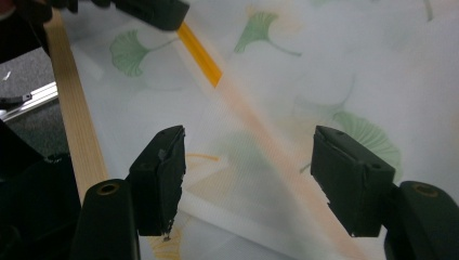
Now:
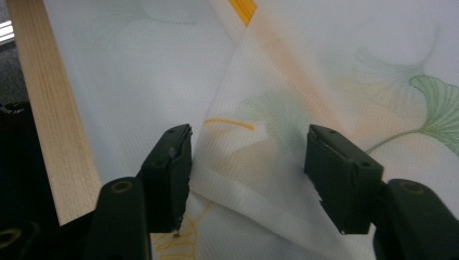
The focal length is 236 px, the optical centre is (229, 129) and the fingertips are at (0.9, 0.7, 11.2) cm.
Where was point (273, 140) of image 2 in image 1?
[233, 167]
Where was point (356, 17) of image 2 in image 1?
[294, 74]
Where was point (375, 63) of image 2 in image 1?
[308, 105]
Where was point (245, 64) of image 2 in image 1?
[214, 114]
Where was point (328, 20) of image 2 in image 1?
[273, 77]
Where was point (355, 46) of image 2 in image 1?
[293, 94]
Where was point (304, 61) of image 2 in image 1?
[256, 108]
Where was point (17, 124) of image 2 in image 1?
[57, 170]
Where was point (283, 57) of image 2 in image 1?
[240, 107]
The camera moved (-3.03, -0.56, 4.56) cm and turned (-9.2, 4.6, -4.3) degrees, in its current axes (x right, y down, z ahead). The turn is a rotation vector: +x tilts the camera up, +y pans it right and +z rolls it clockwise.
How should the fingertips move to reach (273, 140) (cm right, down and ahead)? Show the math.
Same point in image 1: (233, 167)
Lens distortion: small
With the camera's turn undone = (233, 167) rotated by (9.2, -4.6, 4.3) degrees = (213, 128)
Parallax in x = 213 - 273 = -60 px
Pixels from centre = 213 - 229 = -16 px
Depth = (focal length * move right - pixels from centre * move ahead) / parallax = (236 * (-3.03) - (-16) * 4.56) / (-60) = (-715.08 - (-72.96)) / (-60) = -642.12 / (-60) = 10.7 cm
Right of the camera = (x - centre x) * depth / focal length = (273 - 229) * 10.7 / 236 = 2.0 cm
Down from the camera = (y - centre y) * depth / focal length = (140 - 129) * 10.7 / 236 = 0.5 cm
From the fingertips = (right, down, depth) - fingertips = (2.0, 0.5, 10.7) - (0.9, 0.7, 11.2) = (1.1, -0.2, -0.5) cm
Is that point where the fingertips would close? yes
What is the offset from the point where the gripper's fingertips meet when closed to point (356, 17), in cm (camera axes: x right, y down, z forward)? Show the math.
Same point in image 1: (294, 74)
Lens distortion: small
With the camera's turn undone = (294, 74) rotated by (9.2, -4.6, 4.3) degrees = (282, 38)
Parallax in x = 282 - 356 = -74 px
Pixels from centre = 282 - 229 = 53 px
Depth = (focal length * move right - pixels from centre * move ahead) / parallax = (236 * (-3.03) - 53 * 4.56) / (-74) = (-715.08 - 241.68) / (-74) = -956.76 / (-74) = 12.9 cm
Right of the camera = (x - centre x) * depth / focal length = (356 - 229) * 12.9 / 236 = 6.9 cm
Down from the camera = (y - centre y) * depth / focal length = (17 - 129) * 12.9 / 236 = -6.1 cm
From the fingertips = (right, down, depth) - fingertips = (6.9, -6.1, 12.9) - (0.9, 0.7, 11.2) = (6.0, -6.8, 1.7) cm
Is that point where the fingertips would close? no
